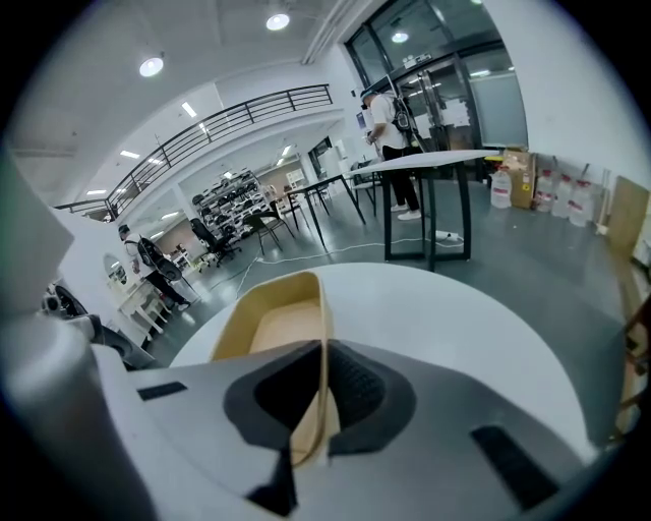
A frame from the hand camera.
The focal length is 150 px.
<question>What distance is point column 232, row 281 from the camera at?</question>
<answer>2.107 m</answer>
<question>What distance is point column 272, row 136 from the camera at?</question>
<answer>3.391 m</answer>
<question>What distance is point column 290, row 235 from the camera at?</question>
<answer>2.740 m</answer>
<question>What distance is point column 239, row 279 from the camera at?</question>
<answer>2.062 m</answer>
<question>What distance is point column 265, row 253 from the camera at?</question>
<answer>2.455 m</answer>
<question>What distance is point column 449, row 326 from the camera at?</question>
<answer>0.117 m</answer>
